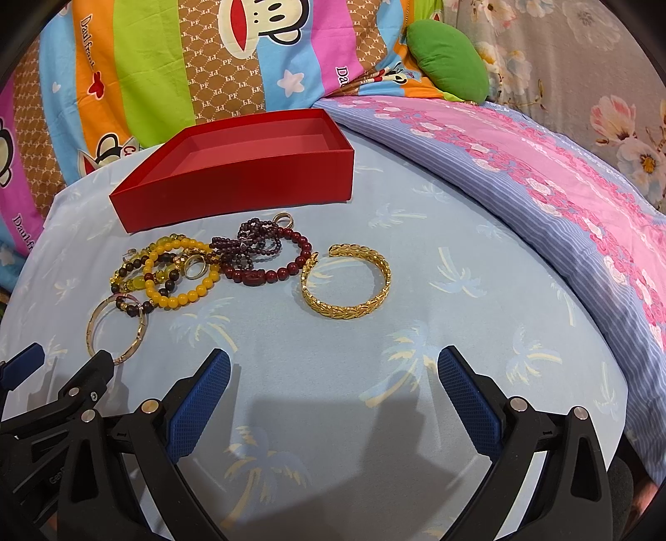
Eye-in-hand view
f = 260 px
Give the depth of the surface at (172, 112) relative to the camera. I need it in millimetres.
Approx. 340 mm
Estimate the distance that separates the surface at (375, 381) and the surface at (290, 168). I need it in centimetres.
Approx. 17.0 cm
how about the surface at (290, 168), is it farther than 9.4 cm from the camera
Yes
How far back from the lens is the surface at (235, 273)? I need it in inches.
Approx. 6.5 in
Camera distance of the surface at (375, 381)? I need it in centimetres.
Approx. 12.1 cm
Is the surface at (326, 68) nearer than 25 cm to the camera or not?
No
